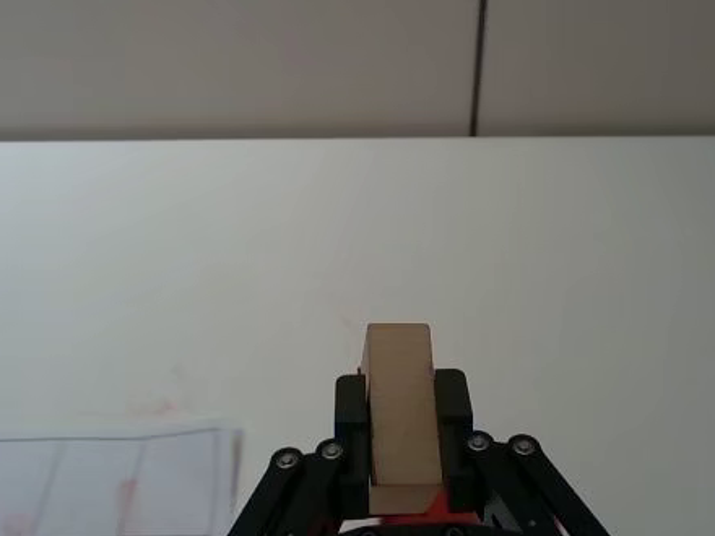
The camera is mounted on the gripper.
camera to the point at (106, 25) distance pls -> 33.9 centimeters.
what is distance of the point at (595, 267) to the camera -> That's 30.9 centimeters.
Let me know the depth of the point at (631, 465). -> Approximately 24.6 centimeters.
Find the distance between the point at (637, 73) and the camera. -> Maybe 33.7 centimeters.
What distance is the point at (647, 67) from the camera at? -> Depth: 33.4 centimeters.
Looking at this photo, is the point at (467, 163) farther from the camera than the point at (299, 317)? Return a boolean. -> True
